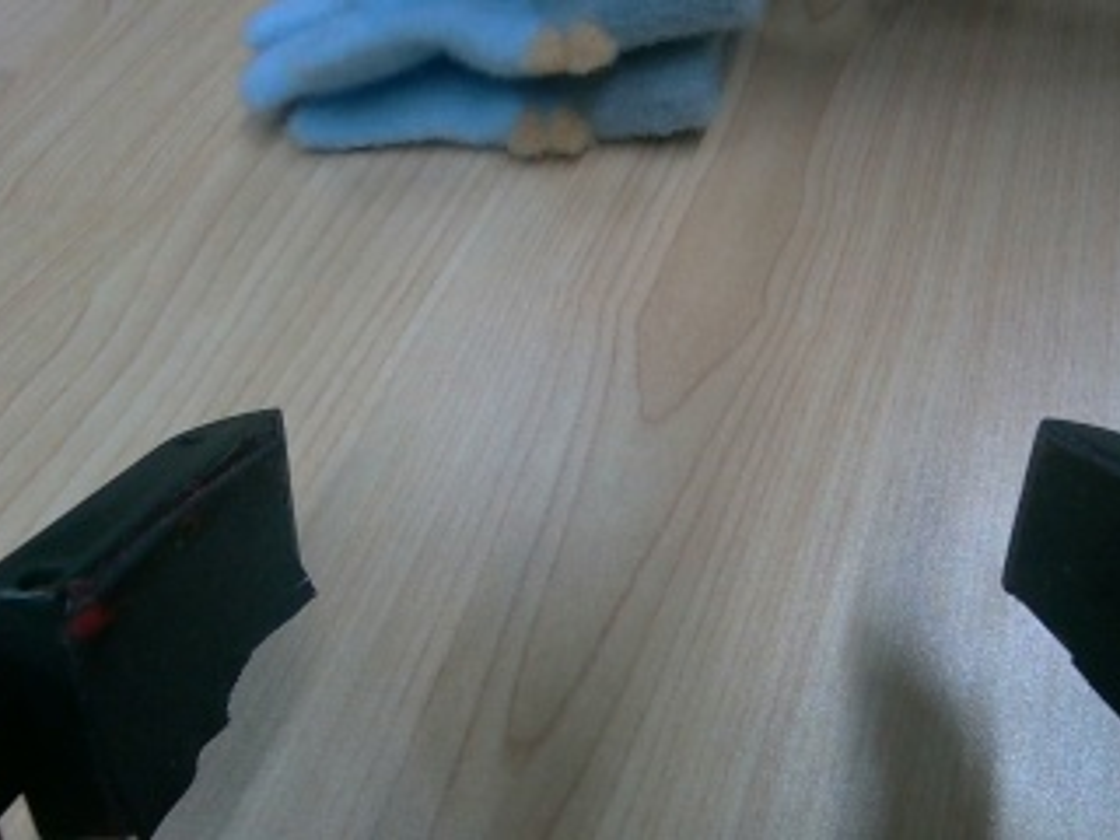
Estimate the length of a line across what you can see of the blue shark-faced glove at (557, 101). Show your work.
True size: about 10.4 cm
Edge pixels: (288, 125), (720, 87)
Apparent size = sqrt((720 - 288)^2 + (125 - 87)^2) = 434 px
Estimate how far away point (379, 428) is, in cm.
14.1
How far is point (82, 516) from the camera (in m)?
0.067
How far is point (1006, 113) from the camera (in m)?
0.169
